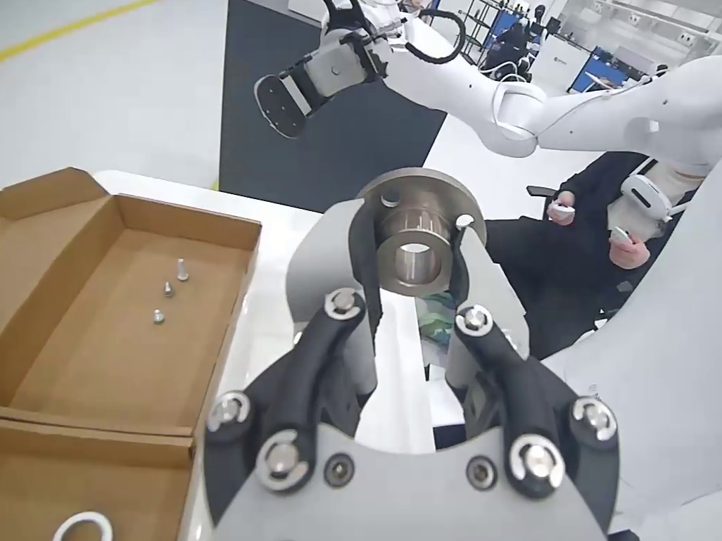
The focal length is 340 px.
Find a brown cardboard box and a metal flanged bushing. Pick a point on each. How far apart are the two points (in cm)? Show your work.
Brown cardboard box: pixel (72, 266), depth ≈ 40.7 cm
Metal flanged bushing: pixel (416, 205), depth ≈ 13.1 cm
Difference across the image ≈ 44.0 cm
Depth difference = 40.7 - 13.1 = 27.6 cm
Distance = sqrt(difference across the image^2 + depth difference^2) = sqrt(44.0^2 + 27.6^2) = 51.9 cm
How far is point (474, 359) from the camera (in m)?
0.084
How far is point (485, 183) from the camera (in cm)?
284.6
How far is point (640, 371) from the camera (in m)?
0.347
